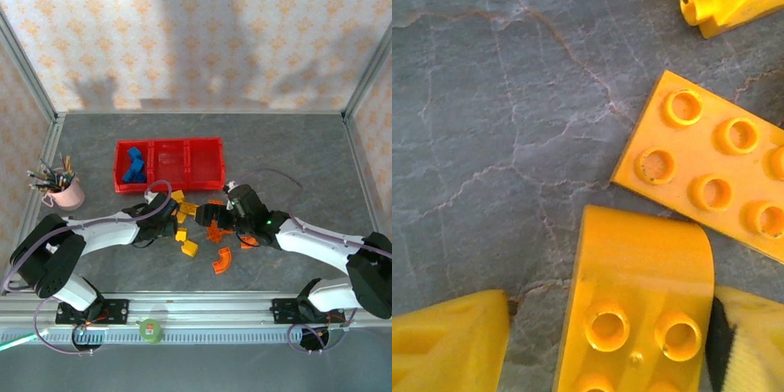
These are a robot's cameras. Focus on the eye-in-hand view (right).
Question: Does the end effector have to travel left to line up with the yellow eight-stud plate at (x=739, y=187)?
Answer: No.

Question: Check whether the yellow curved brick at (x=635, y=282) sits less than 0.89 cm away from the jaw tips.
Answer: No.

